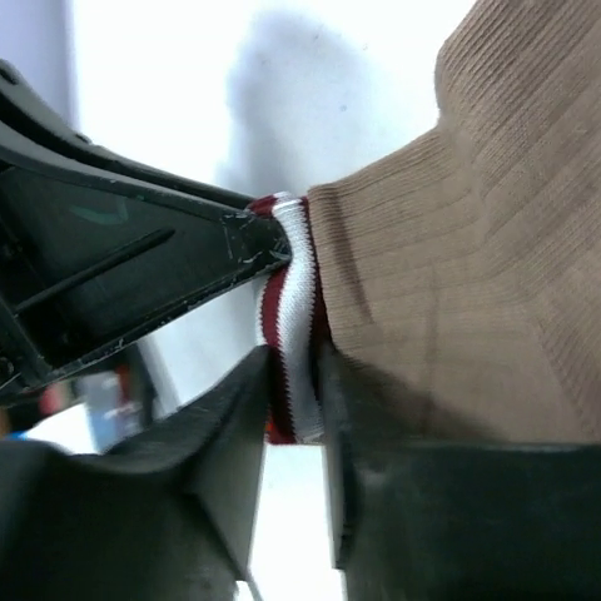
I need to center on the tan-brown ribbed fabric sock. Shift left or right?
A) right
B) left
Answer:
A)
